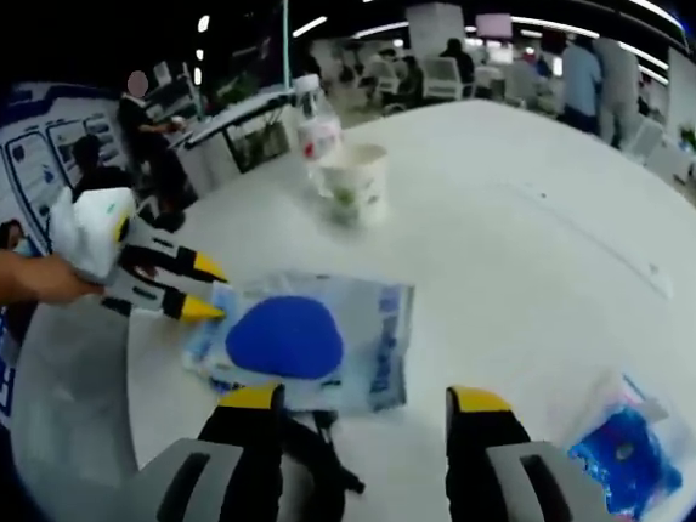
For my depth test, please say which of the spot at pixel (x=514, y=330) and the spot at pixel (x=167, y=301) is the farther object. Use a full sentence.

From the camera's viewpoint, the farther of the spot at pixel (x=514, y=330) and the spot at pixel (x=167, y=301) is the spot at pixel (x=167, y=301).

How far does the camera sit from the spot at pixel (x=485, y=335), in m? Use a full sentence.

In camera coordinates, the spot at pixel (x=485, y=335) has a depth of 0.17 m.

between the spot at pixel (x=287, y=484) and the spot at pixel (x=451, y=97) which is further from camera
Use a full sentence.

Of the spot at pixel (x=287, y=484) and the spot at pixel (x=451, y=97), the one sitting further away is the spot at pixel (x=451, y=97).

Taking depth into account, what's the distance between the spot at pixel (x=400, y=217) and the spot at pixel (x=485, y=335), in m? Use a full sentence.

A string stretched from the spot at pixel (x=400, y=217) to the spot at pixel (x=485, y=335) would measure 0.17 m.

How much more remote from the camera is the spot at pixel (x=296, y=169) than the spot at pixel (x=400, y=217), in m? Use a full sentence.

The depth of the spot at pixel (x=296, y=169) minus the depth of the spot at pixel (x=400, y=217) comes out to 0.18 m.

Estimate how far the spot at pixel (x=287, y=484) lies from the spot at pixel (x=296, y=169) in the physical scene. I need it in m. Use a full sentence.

The spot at pixel (x=296, y=169) and the spot at pixel (x=287, y=484) sit about 0.49 m from each other.

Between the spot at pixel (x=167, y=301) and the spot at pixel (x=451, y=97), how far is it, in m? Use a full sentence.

Measured point to point, the spot at pixel (x=451, y=97) and the spot at pixel (x=167, y=301) are 3.12 m apart.

